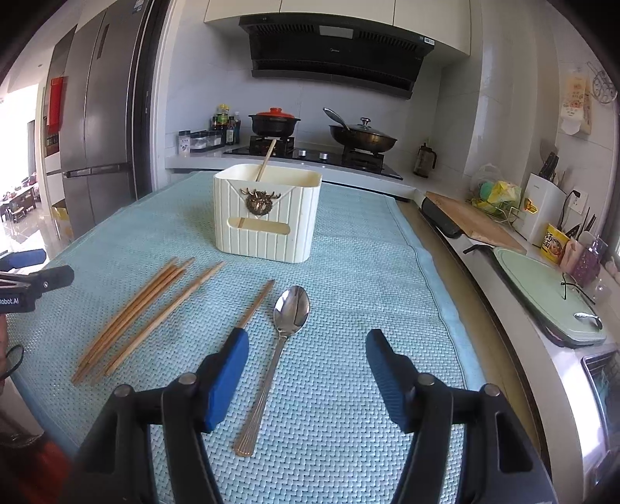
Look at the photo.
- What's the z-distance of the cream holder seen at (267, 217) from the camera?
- 13.2 inches.
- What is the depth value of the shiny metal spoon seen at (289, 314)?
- 10.5 inches.
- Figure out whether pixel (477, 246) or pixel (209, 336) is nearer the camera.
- Pixel (209, 336).
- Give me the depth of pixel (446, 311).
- 12.7 inches.
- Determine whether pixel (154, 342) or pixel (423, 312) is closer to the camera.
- Pixel (154, 342).
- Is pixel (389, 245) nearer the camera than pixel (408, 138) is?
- Yes.
